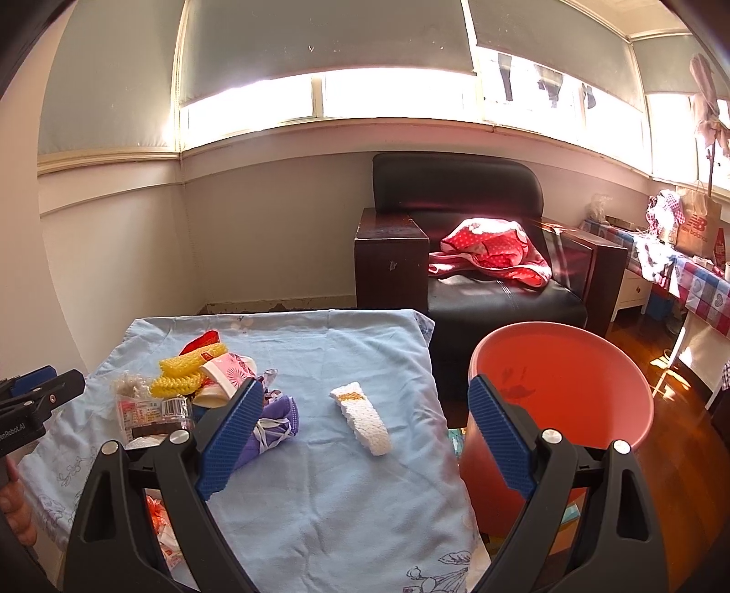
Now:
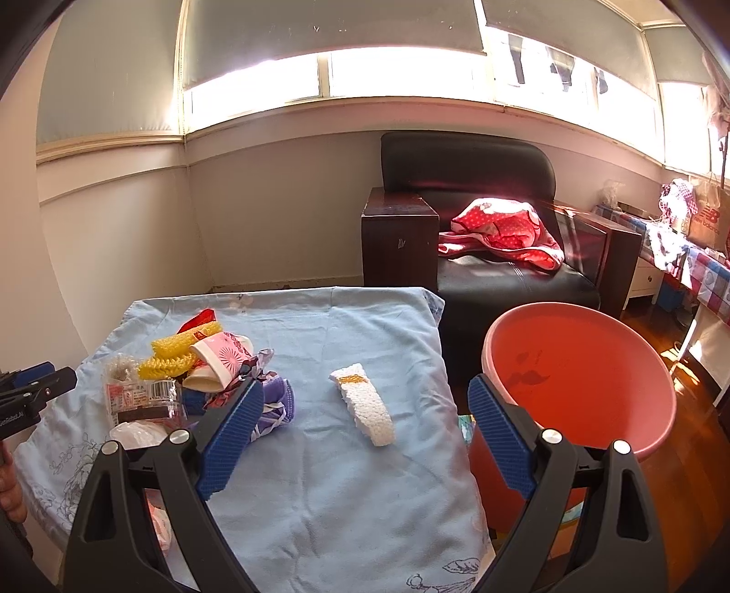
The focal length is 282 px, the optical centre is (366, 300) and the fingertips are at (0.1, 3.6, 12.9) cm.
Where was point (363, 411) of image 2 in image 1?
[362, 424]
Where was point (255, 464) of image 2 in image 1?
[263, 474]
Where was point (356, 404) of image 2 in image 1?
[355, 418]
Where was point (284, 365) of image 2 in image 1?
[286, 383]
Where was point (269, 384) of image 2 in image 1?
[275, 402]
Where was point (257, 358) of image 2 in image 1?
[262, 378]
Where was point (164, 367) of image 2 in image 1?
[176, 386]
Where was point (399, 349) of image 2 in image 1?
[393, 368]
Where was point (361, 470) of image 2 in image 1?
[361, 478]
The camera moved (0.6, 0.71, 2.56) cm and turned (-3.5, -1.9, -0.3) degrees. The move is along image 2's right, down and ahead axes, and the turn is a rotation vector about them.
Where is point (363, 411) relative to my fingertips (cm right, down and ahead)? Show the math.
Match in image 1: (362, 424)
Lens distortion: small
Corrected for the turn = (362, 424) rotated by (3.5, 1.9, 0.3) degrees = (371, 404)
Shift in x = 371 - 363 = 8 px, too small to triangulate
Estimated depth: about 20.8 cm
Right of the camera: about -0.2 cm
Down from the camera: about 8.6 cm
Offset = (right, down, depth) - fingertips = (-0.2, 8.6, 20.8) - (0.1, 3.6, 12.9) = (-0.3, 5.0, 7.9) cm
Between the fingers? no
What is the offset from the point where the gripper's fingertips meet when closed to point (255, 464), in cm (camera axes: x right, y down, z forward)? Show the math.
Match in image 1: (263, 474)
Lens distortion: large, but it mostly cancels out here
Corrected for the turn = (263, 474) rotated by (3.5, 1.9, 0.3) degrees = (276, 449)
Shift in x = 276 - 255 = 21 px
Pixels from centre = 276 - 366 = -90 px
Depth = (focal length * move right - pixels from centre * move ahead) / shift = (282 * 0.6 - (-90) * 2.56) / 21 = (169.2 - (-230.4)) / 21 = 399.6 / 21 = 19.0 cm
Right of the camera: about -9.1 cm
Down from the camera: about 13.5 cm
Offset = (right, down, depth) - fingertips = (-9.1, 13.5, 19.0) - (0.1, 3.6, 12.9) = (-9.2, 9.9, 6.1) cm
Between the fingers? no
